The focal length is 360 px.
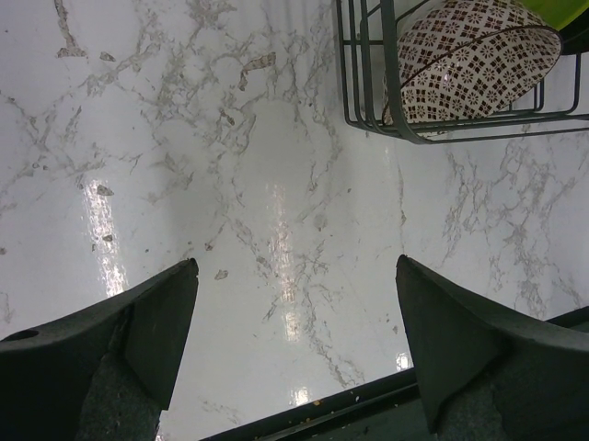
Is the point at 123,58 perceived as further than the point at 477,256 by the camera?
No

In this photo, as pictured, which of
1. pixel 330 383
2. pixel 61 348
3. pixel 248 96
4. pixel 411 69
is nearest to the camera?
pixel 61 348

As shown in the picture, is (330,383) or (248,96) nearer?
(248,96)

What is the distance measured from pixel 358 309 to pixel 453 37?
0.759 feet

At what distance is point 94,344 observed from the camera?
0.248 ft

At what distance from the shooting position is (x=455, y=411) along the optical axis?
0.304ft

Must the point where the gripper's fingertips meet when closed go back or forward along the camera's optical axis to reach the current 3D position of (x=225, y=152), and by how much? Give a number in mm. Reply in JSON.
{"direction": "forward", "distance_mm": 125}

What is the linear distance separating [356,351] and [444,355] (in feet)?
0.846

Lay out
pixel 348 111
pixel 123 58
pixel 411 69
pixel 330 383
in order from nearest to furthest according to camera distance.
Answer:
pixel 411 69
pixel 123 58
pixel 348 111
pixel 330 383

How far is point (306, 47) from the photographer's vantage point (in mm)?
283

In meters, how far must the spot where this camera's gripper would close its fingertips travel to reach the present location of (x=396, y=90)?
0.108

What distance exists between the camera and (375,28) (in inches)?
11.76

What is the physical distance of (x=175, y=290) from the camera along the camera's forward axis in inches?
4.83

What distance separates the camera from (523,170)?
0.378m

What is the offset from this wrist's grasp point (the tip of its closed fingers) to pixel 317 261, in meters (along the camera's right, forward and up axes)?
(0.017, 0.164, -0.016)

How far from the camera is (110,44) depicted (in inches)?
9.41

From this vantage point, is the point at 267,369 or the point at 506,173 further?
the point at 506,173

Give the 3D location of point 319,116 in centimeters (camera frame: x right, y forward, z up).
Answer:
(1.6, 29.5, 8.7)

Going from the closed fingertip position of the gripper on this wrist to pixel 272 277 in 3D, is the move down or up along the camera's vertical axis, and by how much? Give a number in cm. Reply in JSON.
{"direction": "down", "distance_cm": 2.7}

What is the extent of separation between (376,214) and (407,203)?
33 millimetres

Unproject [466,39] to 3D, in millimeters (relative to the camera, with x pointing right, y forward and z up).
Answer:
(90, 193, 99)

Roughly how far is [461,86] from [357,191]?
0.387 feet

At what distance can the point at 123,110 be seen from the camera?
0.812ft

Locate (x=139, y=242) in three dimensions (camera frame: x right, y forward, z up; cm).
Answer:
(-11.7, 26.3, -1.5)

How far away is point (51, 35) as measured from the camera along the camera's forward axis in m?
0.228

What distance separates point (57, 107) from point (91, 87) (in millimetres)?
25

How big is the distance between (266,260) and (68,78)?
0.188 meters
